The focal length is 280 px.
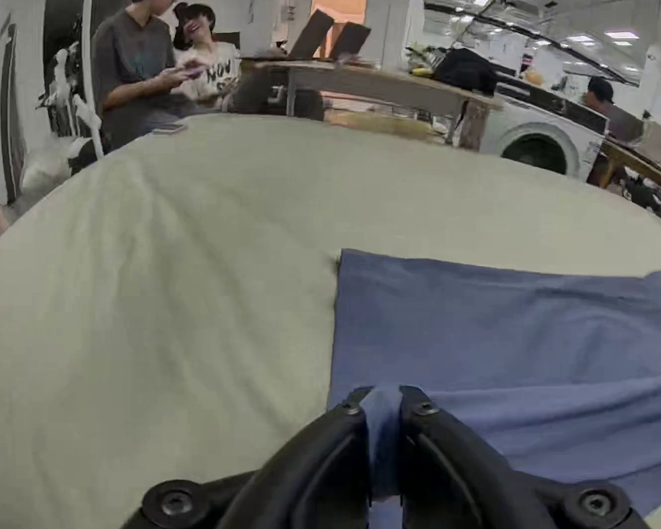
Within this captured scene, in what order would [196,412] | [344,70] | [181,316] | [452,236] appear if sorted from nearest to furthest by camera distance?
[196,412]
[181,316]
[452,236]
[344,70]

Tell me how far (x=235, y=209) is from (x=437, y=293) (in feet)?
0.96

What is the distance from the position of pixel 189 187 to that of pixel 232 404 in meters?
0.39

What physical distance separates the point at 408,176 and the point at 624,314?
449 mm

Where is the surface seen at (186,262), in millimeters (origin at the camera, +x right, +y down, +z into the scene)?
(-164, -2, 300)

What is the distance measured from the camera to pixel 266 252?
319mm

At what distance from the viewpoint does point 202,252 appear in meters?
0.32

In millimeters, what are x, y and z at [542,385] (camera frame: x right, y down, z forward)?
(180, 108, 183)

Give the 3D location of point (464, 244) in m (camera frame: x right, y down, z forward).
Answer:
(0.178, -0.027, 0.348)

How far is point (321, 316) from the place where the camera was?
0.829ft

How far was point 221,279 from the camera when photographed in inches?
11.13

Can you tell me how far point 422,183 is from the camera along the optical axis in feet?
1.65

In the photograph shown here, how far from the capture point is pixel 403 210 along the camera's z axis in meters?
0.41

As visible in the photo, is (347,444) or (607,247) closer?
(347,444)

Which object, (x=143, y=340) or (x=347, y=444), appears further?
(x=143, y=340)

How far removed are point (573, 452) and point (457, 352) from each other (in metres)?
0.14

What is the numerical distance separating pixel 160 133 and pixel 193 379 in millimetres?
919

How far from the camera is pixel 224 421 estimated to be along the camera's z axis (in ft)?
0.58

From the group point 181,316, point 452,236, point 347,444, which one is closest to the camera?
point 347,444

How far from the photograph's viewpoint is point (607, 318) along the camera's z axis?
23.2cm

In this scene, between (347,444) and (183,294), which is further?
(183,294)

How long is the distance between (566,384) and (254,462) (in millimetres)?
268

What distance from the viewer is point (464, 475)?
0.05 metres
